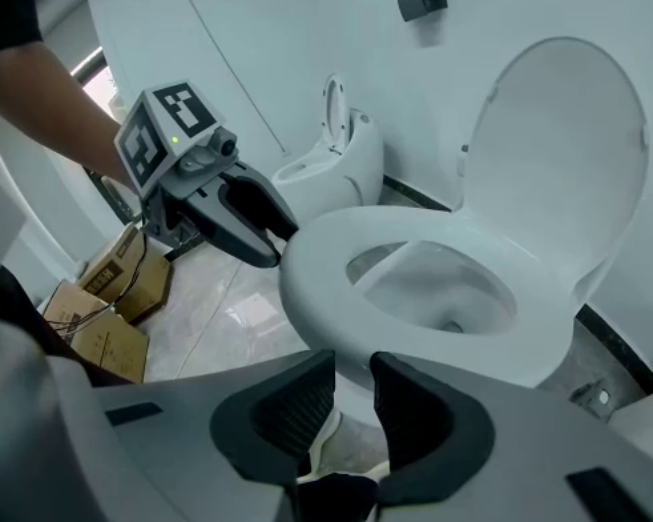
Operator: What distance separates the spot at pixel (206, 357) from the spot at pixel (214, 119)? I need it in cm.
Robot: About 113 cm.
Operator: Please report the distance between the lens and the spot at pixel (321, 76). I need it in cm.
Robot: About 122 cm.
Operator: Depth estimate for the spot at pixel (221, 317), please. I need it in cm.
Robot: About 110 cm.
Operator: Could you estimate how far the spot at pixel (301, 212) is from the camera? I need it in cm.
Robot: About 112 cm.
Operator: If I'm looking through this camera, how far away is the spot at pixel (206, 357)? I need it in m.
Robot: About 0.94 m.
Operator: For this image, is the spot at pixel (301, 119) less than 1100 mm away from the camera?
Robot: No.
